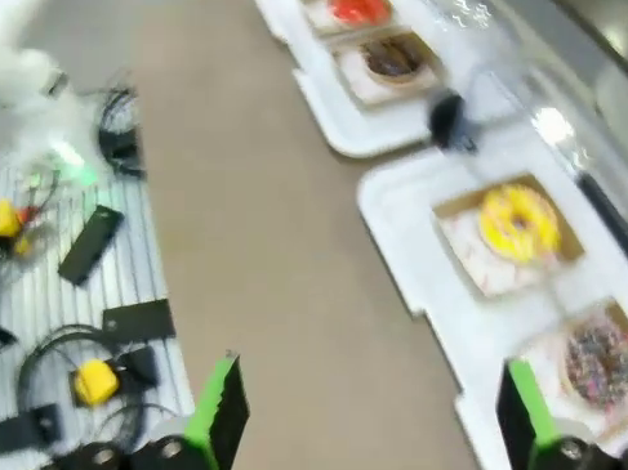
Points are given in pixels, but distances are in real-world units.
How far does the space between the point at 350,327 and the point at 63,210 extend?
0.623 meters

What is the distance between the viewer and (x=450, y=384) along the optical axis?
17.92 inches

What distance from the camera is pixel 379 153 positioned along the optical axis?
1.995 ft

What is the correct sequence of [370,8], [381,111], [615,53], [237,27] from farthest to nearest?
[237,27]
[370,8]
[381,111]
[615,53]

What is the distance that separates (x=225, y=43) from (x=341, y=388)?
60.5cm

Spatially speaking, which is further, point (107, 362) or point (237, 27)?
point (237, 27)

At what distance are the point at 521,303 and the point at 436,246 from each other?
0.386 ft

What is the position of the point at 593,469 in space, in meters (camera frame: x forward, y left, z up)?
(0.085, -0.064, -0.055)

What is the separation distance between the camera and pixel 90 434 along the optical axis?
597mm

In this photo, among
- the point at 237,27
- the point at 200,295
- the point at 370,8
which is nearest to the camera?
the point at 200,295

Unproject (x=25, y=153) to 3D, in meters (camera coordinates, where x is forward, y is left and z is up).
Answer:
(0.766, 0.553, 0.155)

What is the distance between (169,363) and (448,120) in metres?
0.509

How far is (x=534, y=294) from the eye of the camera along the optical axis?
479 millimetres

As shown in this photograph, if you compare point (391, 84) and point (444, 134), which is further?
point (391, 84)

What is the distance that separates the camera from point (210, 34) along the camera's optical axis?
78.4cm

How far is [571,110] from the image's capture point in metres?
0.391

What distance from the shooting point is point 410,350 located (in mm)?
479

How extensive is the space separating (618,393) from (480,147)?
0.345 m

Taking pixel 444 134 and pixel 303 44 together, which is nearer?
pixel 444 134

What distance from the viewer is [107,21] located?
7.576 feet

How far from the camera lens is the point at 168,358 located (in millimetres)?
650

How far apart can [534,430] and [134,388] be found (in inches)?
24.62

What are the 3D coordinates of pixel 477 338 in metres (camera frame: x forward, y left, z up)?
(0.467, -0.173, -0.110)
